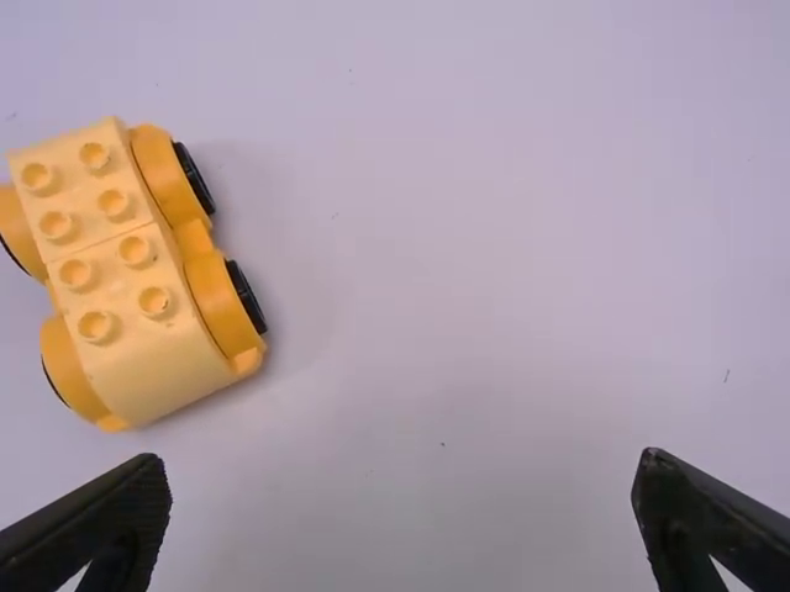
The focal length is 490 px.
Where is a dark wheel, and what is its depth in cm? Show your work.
Location: (185, 159)
Opposite edges: (177, 142), (213, 214)
Size in pixels = √((213 - 177)² + (214 - 142)²) = 80 px
Real size ≈ 2.6 cm
Distance from the camera = focal length × real size / size in pixels = 490 × 2.6 / 80 = 15.9 cm
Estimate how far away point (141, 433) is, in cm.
16.0
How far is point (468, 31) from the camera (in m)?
0.22
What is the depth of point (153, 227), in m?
0.14
